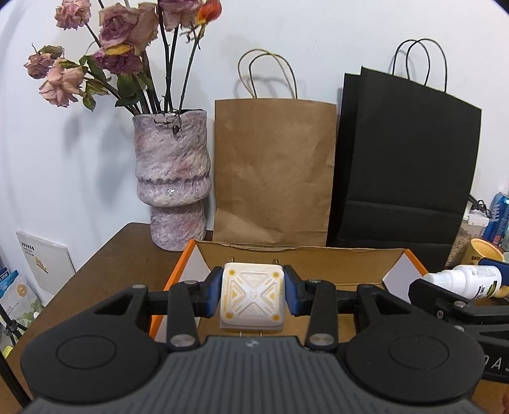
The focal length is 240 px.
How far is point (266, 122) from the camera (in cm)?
37.2
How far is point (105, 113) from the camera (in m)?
0.444
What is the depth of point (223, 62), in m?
0.382
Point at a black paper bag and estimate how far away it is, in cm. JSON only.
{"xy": [407, 146], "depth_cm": 29.9}
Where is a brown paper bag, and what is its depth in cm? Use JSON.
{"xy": [274, 147], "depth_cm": 38.0}
